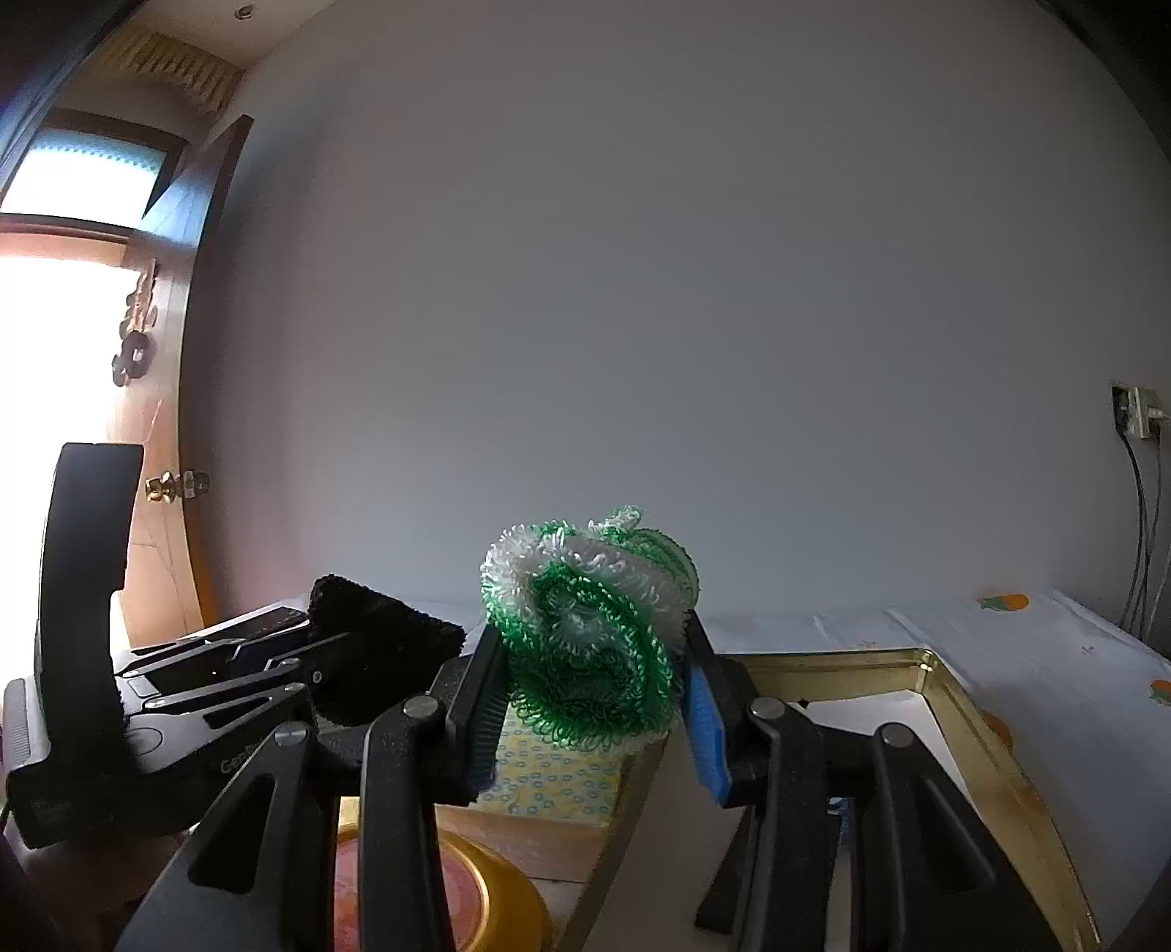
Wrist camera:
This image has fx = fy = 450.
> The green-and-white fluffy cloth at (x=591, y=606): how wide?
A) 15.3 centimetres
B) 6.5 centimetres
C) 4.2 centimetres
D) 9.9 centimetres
C)
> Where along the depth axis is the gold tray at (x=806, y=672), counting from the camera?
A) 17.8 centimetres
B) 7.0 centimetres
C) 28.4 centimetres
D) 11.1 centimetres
C)
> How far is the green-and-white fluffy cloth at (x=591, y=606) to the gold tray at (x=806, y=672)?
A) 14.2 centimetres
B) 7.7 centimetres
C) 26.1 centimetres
C)
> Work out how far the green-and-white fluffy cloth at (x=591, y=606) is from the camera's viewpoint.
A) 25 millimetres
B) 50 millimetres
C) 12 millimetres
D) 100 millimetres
D)
